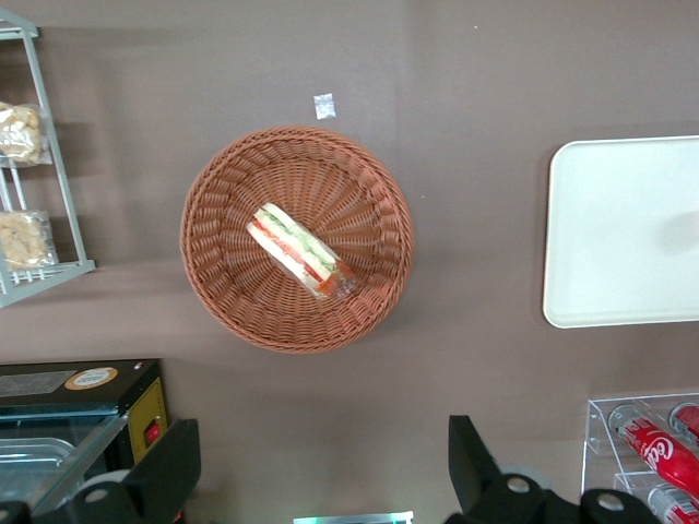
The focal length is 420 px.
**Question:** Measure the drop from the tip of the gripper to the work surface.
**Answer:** 44.1 cm.

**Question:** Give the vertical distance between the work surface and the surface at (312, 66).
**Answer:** 0.0 cm.

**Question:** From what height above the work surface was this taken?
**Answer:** 58.8 cm.

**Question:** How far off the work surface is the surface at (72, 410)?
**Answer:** 12.8 cm.

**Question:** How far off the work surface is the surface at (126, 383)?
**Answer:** 8.2 cm.

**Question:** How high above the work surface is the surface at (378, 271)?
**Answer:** 2.3 cm.

